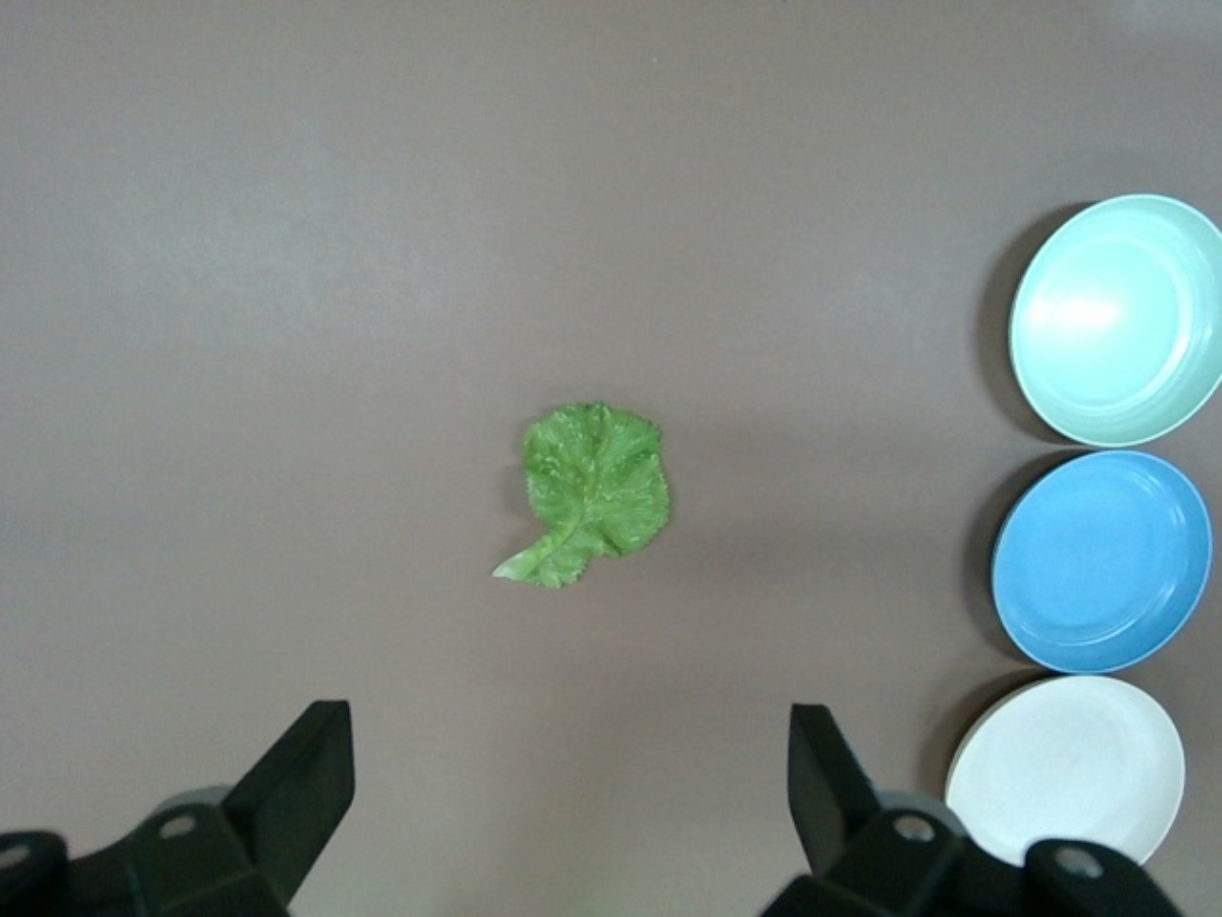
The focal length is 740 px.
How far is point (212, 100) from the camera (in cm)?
52.3
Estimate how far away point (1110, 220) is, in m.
0.585
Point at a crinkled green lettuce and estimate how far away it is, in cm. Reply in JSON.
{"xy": [596, 482], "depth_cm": 58.4}
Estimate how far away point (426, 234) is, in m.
0.552
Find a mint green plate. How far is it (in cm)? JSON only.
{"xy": [1117, 304], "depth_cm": 60.3}
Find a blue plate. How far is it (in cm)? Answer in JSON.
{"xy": [1104, 549], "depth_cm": 64.3}
